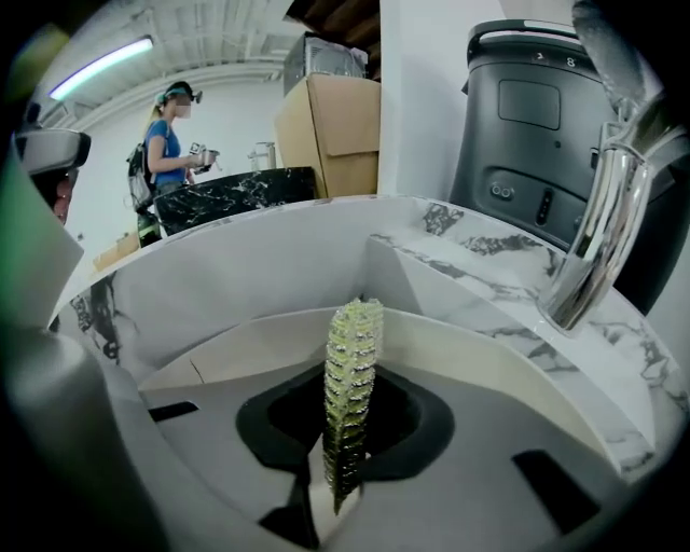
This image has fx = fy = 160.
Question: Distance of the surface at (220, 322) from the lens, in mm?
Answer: 122 mm.

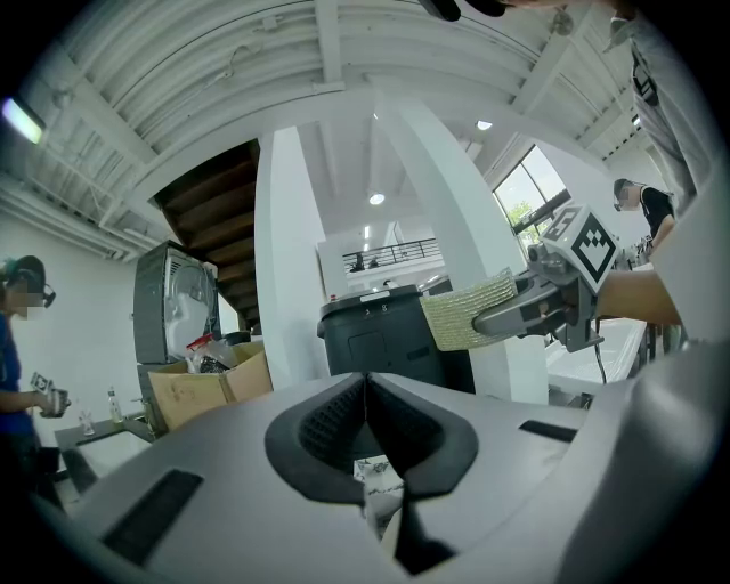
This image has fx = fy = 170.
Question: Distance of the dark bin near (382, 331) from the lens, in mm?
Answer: 792 mm.

